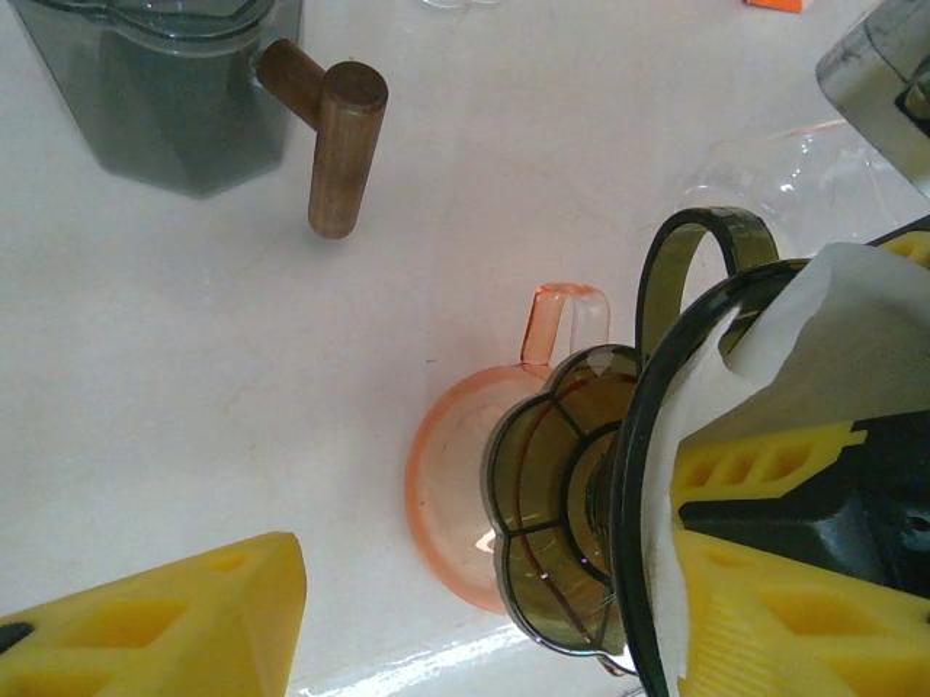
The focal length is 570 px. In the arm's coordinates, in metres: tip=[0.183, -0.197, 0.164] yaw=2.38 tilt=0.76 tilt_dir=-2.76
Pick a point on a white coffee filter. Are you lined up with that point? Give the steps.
White coffee filter: at (858, 341)
Where the gripper would land if it went straight down: (337, 513)
Offset right in the image ~ 0.070 m
Offset up in the image ~ 0.038 m
Image right, in the arm's axes = (cos(yaw), sin(yaw)) = (cos(2.38), sin(2.38)) = (-0.724, 0.690)
Image up, in the arm's axes = (-sin(yaw), cos(yaw)) = (-0.690, -0.724)
Move = offset right * image right + offset up * image up = 0.070 * (-0.724, 0.690) + 0.038 * (-0.690, -0.724) = (-0.077, 0.021) m
New position = tip + move = (0.183, -0.197) + (-0.077, 0.021) = (0.106, -0.176) m
Length of the move = sqrt((-0.077)**2 + 0.021**2) = 0.080 m
Lined up (within 0.02 m)? 0.080 >= 0.02, so no
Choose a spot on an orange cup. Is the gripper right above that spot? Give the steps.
Orange cup: at (451, 501)
Where the gripper would land if it went straight down: (337, 513)
Offset right in the image ~ 0.047 m
Offset up in the image ~ 0.004 m
Image right, in the arm's axes = (cos(yaw), sin(yaw)) = (cos(2.38), sin(2.38)) = (-0.724, 0.690)
Image up, in the arm's axes = (-sin(yaw), cos(yaw)) = (-0.690, -0.724)
Move = offset right * image right + offset up * image up = 0.047 * (-0.724, 0.690) + 0.004 * (-0.690, -0.724) = (-0.037, 0.030) m
New position = tip + move = (0.183, -0.197) + (-0.037, 0.030) = (0.146, -0.167) m
Length of the move = sqrt((-0.037)**2 + 0.030**2) = 0.048 m
Lined up (within 0.02 m)? 0.048 >= 0.02, so no
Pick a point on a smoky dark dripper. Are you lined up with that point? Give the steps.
Smoky dark dripper: at (574, 510)
Where the gripper would land if it went straight down: (337, 513)
Offset right in the image ~ 0.055 m
Offset up in the image ~ 0.004 m
Image right, in the arm's axes = (cos(yaw), sin(yaw)) = (cos(2.38), sin(2.38)) = (-0.724, 0.690)
Image up, in the arm's axes = (-sin(yaw), cos(yaw)) = (-0.690, -0.724)
Move = offset right * image right + offset up * image up = 0.055 * (-0.724, 0.690) + 0.004 * (-0.690, -0.724) = (-0.043, 0.035) m
New position = tip + move = (0.183, -0.197) + (-0.043, 0.035) = (0.140, -0.162) m
Length of the move = sqrt((-0.043)**2 + 0.035**2) = 0.055 m
Lined up (within 0.02 m)? 0.055 >= 0.02, so no
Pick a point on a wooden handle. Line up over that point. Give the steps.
Wooden handle: at (342, 140)
Where the gripper would land if it went straight down: (337, 513)
Offset right in the image ~ -0.016 m
Offset up in the image ~ 0.116 m
Image right, in the arm's axes = (cos(yaw), sin(yaw)) = (cos(2.38), sin(2.38)) = (-0.724, 0.690)
Image up, in the arm's axes = (-sin(yaw), cos(yaw)) = (-0.690, -0.724)
Move = offset right * image right + offset up * image up = -0.016 * (-0.724, 0.690) + 0.116 * (-0.690, -0.724) = (-0.068, -0.095) m
New position = tip + move = (0.183, -0.197) + (-0.068, -0.095) = (0.115, -0.292) m
Length of the move = sqrt((-0.068)**2 + (-0.095)**2) = 0.117 m
Lined up already (within 0.02 m)? 0.117 >= 0.02, so no
